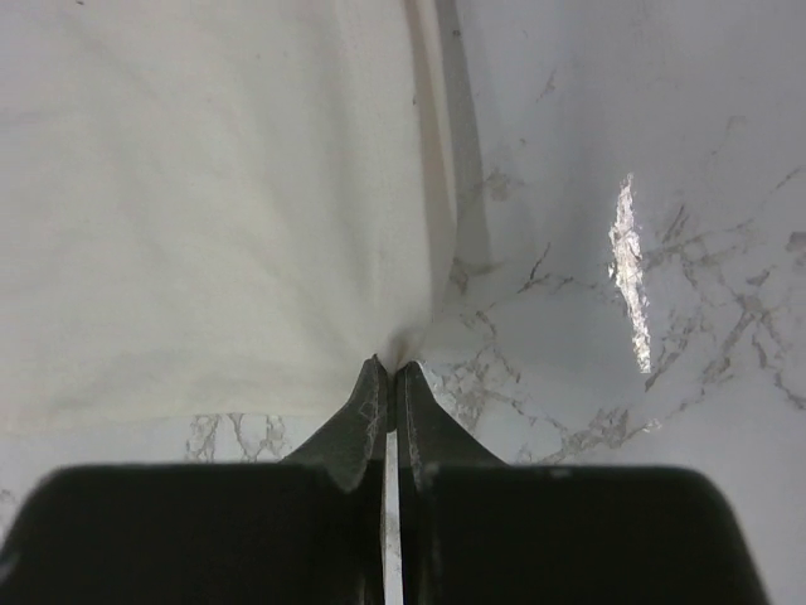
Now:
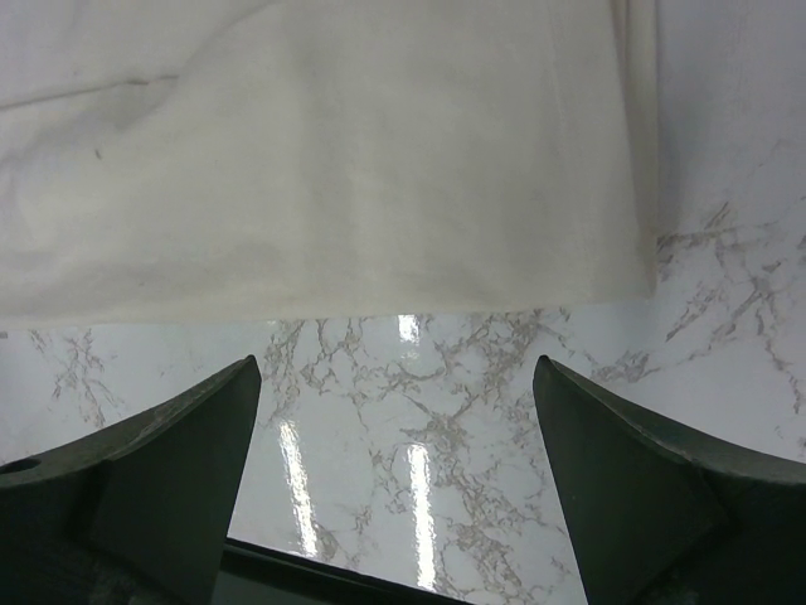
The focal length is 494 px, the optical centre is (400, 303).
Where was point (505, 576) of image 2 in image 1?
out of view
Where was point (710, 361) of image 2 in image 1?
[708, 409]
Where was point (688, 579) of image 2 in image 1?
on the gripper
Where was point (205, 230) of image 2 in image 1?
[90, 329]
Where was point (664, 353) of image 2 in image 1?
[646, 406]
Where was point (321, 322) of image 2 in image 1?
[236, 419]
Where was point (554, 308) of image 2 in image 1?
[499, 368]
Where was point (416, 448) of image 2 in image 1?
hidden
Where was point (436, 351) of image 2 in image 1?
hidden
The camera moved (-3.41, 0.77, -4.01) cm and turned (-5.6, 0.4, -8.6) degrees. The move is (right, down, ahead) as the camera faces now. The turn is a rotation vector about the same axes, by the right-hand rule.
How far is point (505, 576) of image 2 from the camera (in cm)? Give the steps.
Same point in image 1: out of view, so can't triangulate
Estimated depth: about 26.2 cm
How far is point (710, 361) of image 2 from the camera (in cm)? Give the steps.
Same point in image 1: (708, 409)
Lens distortion: small
Corrected for the turn = (708, 409) rotated by (5.6, -0.4, 8.6) degrees = (682, 402)
Parallax in y = 402 - 361 = 41 px
Pixels from centre = 402 - 303 = 99 px
Depth = (focal length * move down - pixels from centre * move ahead) / parallax = (494 * 0.77 - 99 * (-4.01)) / 41 = (380.38 - (-396.99)) / 41 = 777.37 / 41 = 19.0 cm
